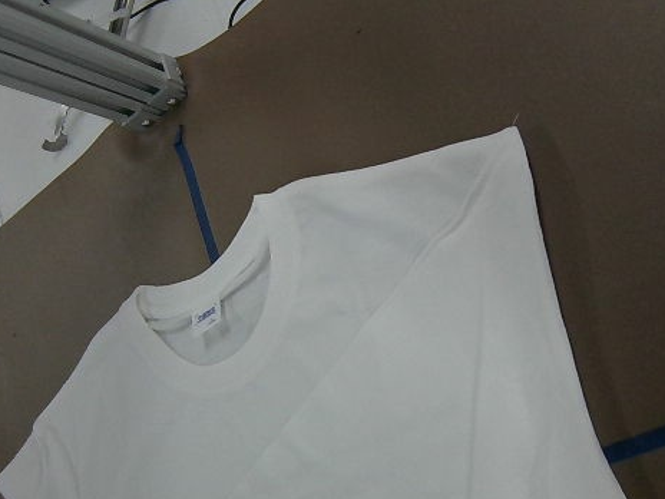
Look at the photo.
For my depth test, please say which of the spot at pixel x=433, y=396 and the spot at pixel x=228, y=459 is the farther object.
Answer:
the spot at pixel x=228, y=459
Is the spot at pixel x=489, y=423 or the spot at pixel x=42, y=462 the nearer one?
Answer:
the spot at pixel x=489, y=423
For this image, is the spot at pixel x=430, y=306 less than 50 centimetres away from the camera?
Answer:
yes
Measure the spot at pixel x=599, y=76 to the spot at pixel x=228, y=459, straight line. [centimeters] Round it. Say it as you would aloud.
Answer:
thirty-seven centimetres
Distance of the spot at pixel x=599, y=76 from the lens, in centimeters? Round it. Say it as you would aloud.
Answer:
thirty-eight centimetres
